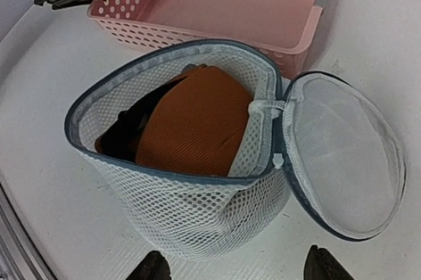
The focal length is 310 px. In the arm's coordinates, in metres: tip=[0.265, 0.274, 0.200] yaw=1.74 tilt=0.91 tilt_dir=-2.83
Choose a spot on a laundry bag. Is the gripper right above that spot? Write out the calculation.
Laundry bag: pixel (181, 204)
Going straight down, the gripper lands at: (279, 253)
Gap right in the picture ≈ -0.055 m
Gap up in the picture ≈ 0.035 m
Picture right, in the arm's axes = (cos(yaw), sin(yaw)) = (cos(1.74), sin(1.74)) = (-0.168, 0.986)
Picture up, in the arm's axes = (-sin(yaw), cos(yaw)) = (-0.986, -0.168)
Move = gap right × picture right + gap up × picture up = -0.055 × (-0.168, 0.986) + 0.035 × (-0.986, -0.168) = (-0.025, -0.060) m
New position = tip + move = (0.265, 0.274) + (-0.025, -0.060) = (0.240, 0.214) m
Length of the move = √((-0.025)² + (-0.060)²) = 0.065 m
Lined up (within 0.02 m)? 0.065 ≥ 0.02, so no
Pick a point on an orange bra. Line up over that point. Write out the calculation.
Orange bra: pixel (193, 123)
Going straight down, the gripper lands at: (279, 253)
Gap right in the picture ≈ -0.050 m
Gap up in the picture ≈ 0.097 m
Picture right, in the arm's axes = (cos(yaw), sin(yaw)) = (cos(1.74), sin(1.74)) = (-0.168, 0.986)
Picture up, in the arm's axes = (-sin(yaw), cos(yaw)) = (-0.986, -0.168)
Move = gap right × picture right + gap up × picture up = -0.050 × (-0.168, 0.986) + 0.097 × (-0.986, -0.168) = (-0.087, -0.066) m
New position = tip + move = (0.265, 0.274) + (-0.087, -0.066) = (0.178, 0.208) m
Length of the move = √((-0.087)² + (-0.066)²) = 0.109 m
Lined up before the move (within 0.02 m)? 0.109 ≥ 0.02, so no
